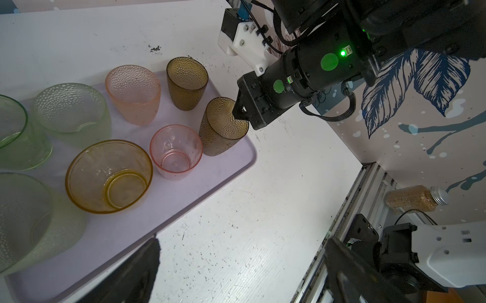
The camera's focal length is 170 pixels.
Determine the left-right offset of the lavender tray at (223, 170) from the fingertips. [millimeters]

To line the gripper up with the lavender tray at (223, 170), it needs to move 34 mm left.

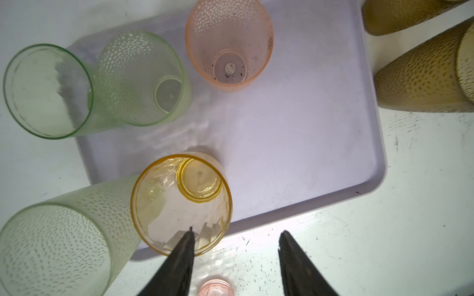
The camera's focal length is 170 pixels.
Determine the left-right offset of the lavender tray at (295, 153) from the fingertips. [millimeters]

To line the gripper up with the lavender tray at (295, 153), it needs to move 83 mm right.

